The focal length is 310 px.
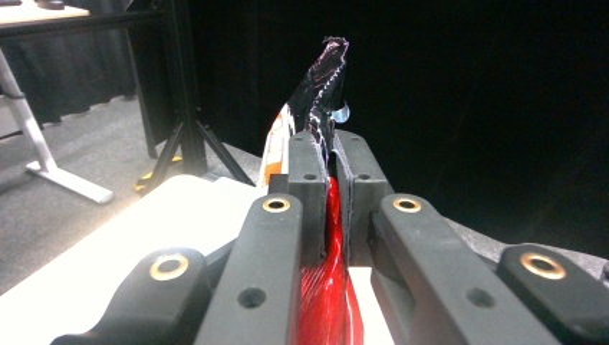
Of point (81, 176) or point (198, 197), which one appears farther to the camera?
point (81, 176)

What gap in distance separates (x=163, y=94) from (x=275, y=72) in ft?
1.648

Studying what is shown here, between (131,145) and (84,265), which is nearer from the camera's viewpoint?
(84,265)

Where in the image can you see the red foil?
(329, 298)

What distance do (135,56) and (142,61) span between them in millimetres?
27

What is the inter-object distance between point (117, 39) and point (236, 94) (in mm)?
1419

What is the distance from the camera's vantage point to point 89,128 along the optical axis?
1.907 meters

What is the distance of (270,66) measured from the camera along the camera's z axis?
3.599ft

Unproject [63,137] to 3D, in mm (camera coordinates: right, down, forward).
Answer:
(-1399, -207, 1797)

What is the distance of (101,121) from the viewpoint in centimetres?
200.4

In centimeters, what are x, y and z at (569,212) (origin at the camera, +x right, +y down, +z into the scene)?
(74.0, 11.0, 86.4)

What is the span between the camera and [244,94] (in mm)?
1214

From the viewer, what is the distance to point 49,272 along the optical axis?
1.025 ft

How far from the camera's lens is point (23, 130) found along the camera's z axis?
4.317 feet

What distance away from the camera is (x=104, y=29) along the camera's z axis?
3.021 ft

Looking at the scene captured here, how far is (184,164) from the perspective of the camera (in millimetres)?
1496

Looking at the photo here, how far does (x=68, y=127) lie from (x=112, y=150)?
460mm

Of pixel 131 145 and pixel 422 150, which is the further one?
pixel 131 145
